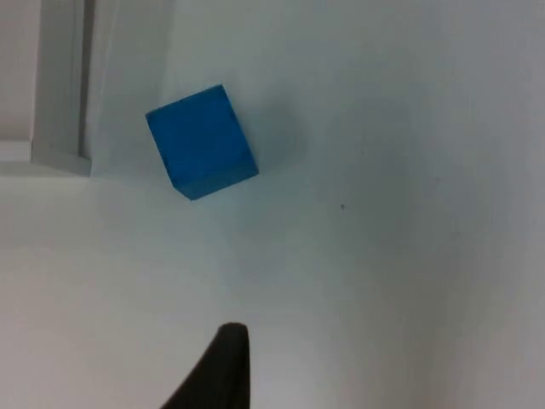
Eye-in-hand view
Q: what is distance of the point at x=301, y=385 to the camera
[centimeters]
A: 32.4
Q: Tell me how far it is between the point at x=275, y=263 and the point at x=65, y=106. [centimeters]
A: 17.0
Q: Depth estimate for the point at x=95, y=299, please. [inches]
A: 13.4
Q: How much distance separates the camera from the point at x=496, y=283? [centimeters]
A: 32.6
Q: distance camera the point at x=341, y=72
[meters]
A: 0.357
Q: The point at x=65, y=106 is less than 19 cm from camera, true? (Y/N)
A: N
